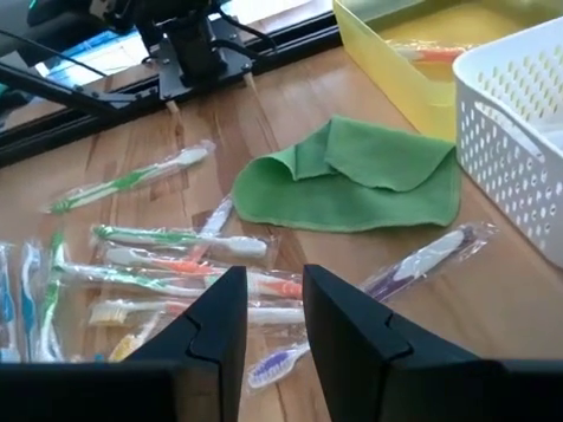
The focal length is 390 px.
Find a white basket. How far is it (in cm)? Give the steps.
Pixel: (535, 78)
Edge pixels: (534, 27), (534, 245)
Apparent size = 245 - 27 = 218 px
Physical size: about 14.9 cm
Depth = focal length * physical size / apparent size = 390 * 14.9 / 218 = 26.7 cm
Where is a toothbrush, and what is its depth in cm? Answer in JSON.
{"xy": [245, 246], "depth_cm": 30.1}
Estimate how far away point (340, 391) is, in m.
0.077
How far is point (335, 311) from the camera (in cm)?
7.8
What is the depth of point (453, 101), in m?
0.275
